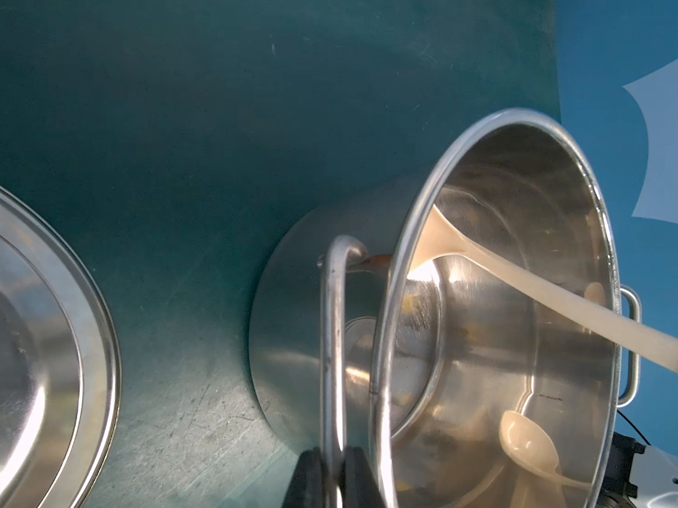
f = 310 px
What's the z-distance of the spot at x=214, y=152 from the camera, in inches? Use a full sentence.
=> Along the camera's viewing axis, the spot at x=214, y=152 is 9.2 in out.
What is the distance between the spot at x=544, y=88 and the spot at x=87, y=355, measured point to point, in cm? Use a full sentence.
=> The actual distance between the spot at x=544, y=88 and the spot at x=87, y=355 is close to 68.2 cm.
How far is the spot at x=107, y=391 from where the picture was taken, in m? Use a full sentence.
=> In camera coordinates, the spot at x=107, y=391 has a depth of 0.187 m.
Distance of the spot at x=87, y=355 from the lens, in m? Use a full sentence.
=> The spot at x=87, y=355 is at a depth of 0.181 m.
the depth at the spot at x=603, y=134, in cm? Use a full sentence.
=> From where the picture was taken, the spot at x=603, y=134 is about 53.6 cm away.
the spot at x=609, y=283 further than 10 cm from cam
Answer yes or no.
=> yes
